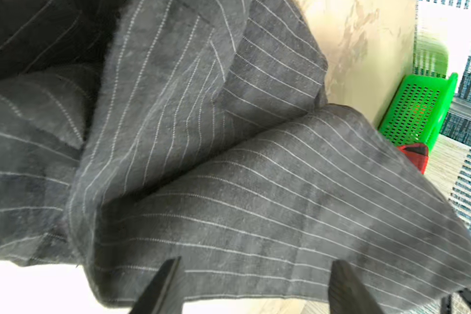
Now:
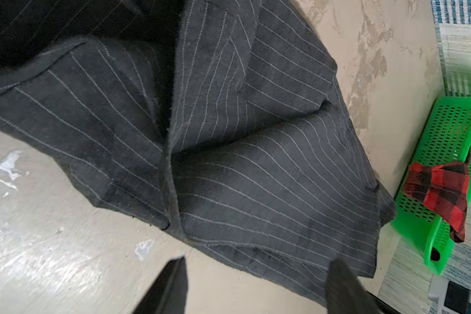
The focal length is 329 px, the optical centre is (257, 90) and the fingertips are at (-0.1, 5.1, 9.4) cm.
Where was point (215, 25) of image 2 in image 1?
[178, 33]
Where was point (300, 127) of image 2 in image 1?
[293, 132]
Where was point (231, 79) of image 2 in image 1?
[207, 89]
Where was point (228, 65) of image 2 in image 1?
[205, 76]
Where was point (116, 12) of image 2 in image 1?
[43, 17]
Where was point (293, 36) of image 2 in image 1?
[285, 32]
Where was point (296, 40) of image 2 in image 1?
[287, 37]
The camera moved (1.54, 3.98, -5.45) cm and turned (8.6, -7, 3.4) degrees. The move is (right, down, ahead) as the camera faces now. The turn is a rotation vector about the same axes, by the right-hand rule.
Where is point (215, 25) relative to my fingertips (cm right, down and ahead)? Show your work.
Match in image 1: (178, 33)
Lens distortion: small
Without the rotation = (178, 33) rotated by (-8.6, 7, -3.4) degrees = (219, 87)
Shift in y = 87 − 25 = 62 px
Pixels from centre = 87 − 90 = -3 px
Depth = (focal length × move down − pixels from centre × move ahead) / shift = (329 × 3.98 − (-3) × (-5.45)) / 62 = (1309.42 − 16.35) / 62 = 1293.07 / 62 = 20.9 cm
Right of the camera ≈ -2.6 cm
Down from the camera ≈ -3.8 cm
Offset = (right, down, depth) − fingertips = (-2.6, -3.8, 20.9) − (-0.1, 5.1, 9.4) = (-2.5, -8.9, 11.5) cm
Is that point where the fingertips would close? no
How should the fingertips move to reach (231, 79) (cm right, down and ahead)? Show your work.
Match in image 1: (207, 89)
Lens distortion: small
Without the rotation = (207, 89) rotated by (-8.6, 7, -3.4) degrees = (249, 140)
Shift in y = 140 − 79 = 61 px
Pixels from centre = 140 − 90 = 50 px
Depth = (focal length × move down − pixels from centre × move ahead) / shift = (329 × 3.98 − 50 × (-5.45)) / 61 = (1309.42 − (-272.5)) / 61 = 1581.92 / 61 = 25.9 cm
Right of the camera = (x − centre x) × depth / focal length = (231 − 257) × 25.9 / 329 = -2.0 cm
Down from the camera = (y − centre y) × depth / focal length = (79 − 90) × 25.9 / 329 = -0.9 cm
Offset = (right, down, depth) − fingertips = (-2.0, -0.9, 25.9) − (-0.1, 5.1, 9.4) = (-1.9, -6.0, 16.5) cm
Is that point where the fingertips would close? no
